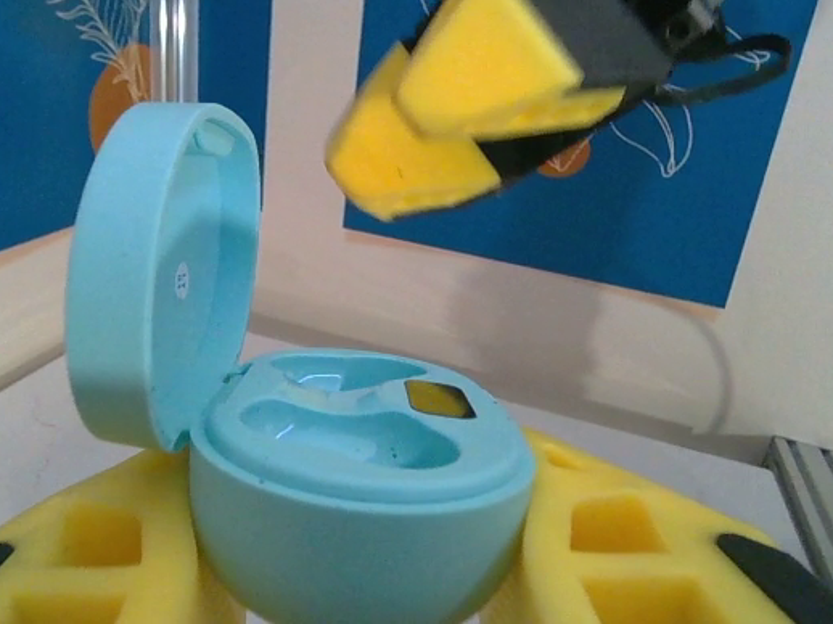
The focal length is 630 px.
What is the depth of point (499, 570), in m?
0.06
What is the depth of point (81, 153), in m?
0.68
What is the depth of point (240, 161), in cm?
9.1
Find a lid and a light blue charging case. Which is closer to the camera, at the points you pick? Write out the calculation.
Lid: pixel (188, 185), depth ≈ 8.3 cm
Light blue charging case: pixel (349, 507), depth ≈ 5.6 cm
Compare the depths: 5.6 < 8.3
Closer to the camera: light blue charging case
